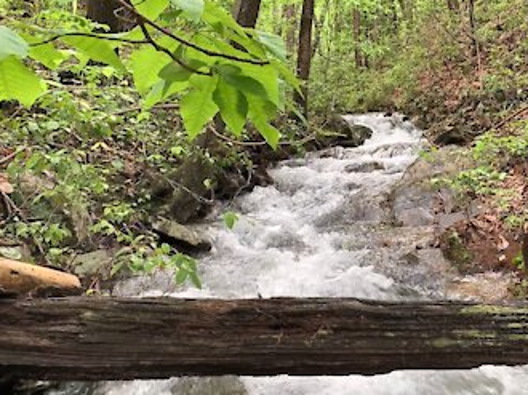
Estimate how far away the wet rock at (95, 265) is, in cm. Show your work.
Opposite edges: (72, 264), (112, 264)
Actual span ≈ 38.8 cm
Span in pixels = 112 - 72 = 40 px
Focal length ≈ 550 px
Depth = focal length × actual span / span in pixels = 550 × 38.8 / 40 = 533.5 cm
